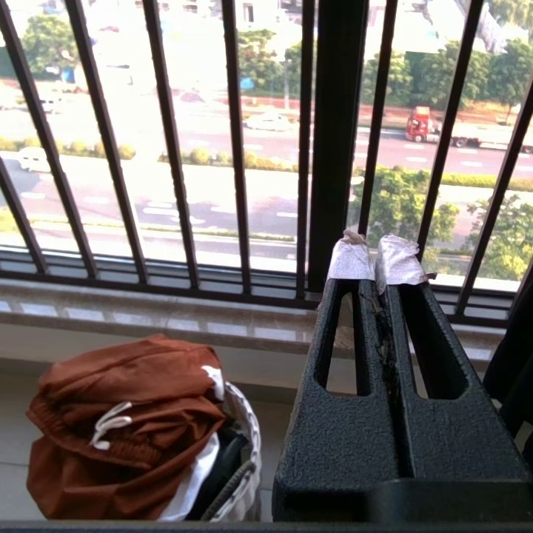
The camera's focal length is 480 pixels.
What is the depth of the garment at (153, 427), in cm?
72.1
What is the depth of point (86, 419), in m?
0.73
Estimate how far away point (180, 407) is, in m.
0.76
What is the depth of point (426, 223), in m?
1.03
